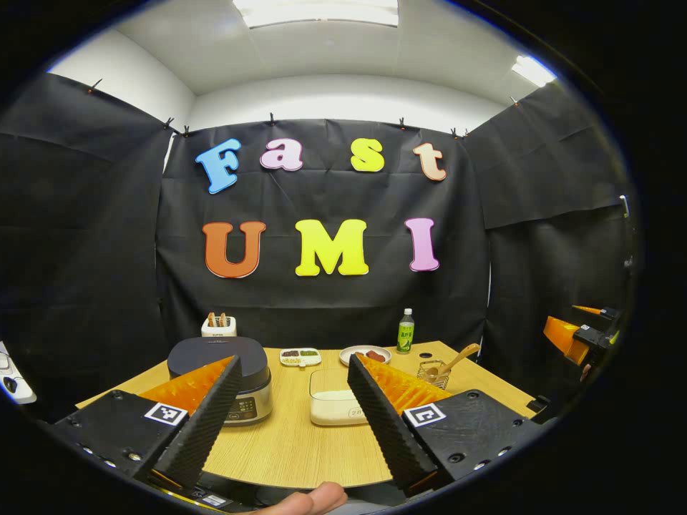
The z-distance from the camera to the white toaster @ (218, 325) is 71.5 centimetres.
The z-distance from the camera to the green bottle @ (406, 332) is 86.3 centimetres.
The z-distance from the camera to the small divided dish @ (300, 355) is 83.8 centimetres.
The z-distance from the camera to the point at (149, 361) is 71.9 centimetres.
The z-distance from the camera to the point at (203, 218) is 98.2 centimetres.
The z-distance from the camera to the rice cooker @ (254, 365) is 39.3 centimetres.
